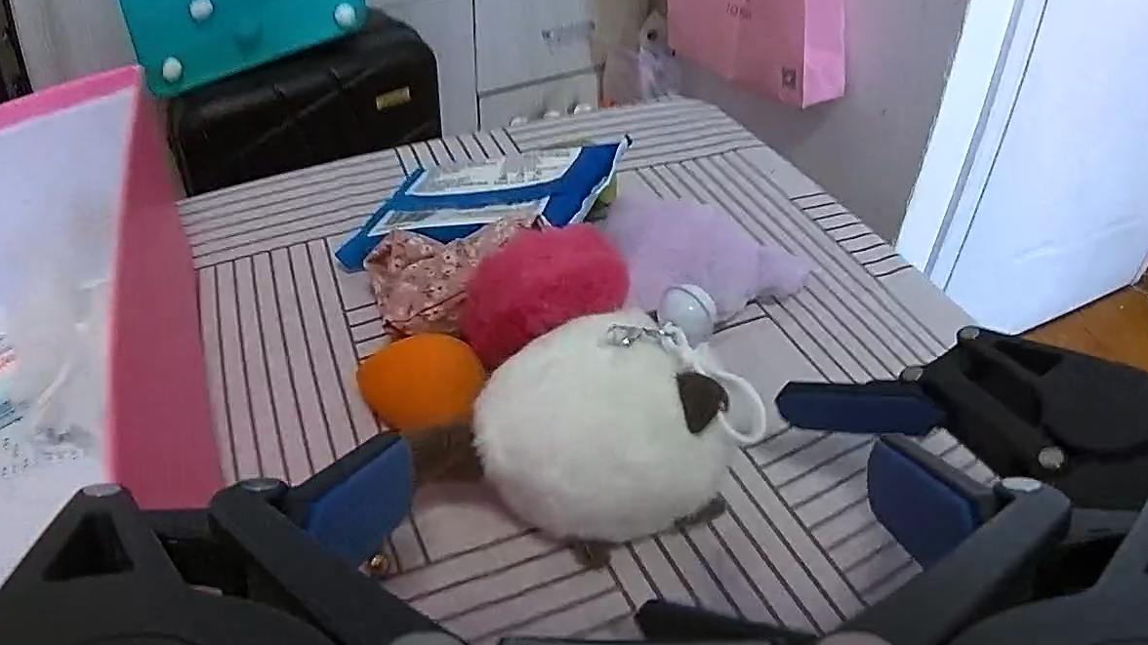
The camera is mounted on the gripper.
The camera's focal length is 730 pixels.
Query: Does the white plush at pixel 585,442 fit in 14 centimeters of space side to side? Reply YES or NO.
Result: YES
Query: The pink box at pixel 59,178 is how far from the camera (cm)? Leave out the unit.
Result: 26.1
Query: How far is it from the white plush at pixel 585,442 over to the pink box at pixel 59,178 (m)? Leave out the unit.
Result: 0.278
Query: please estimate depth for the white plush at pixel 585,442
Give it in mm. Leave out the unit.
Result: 206
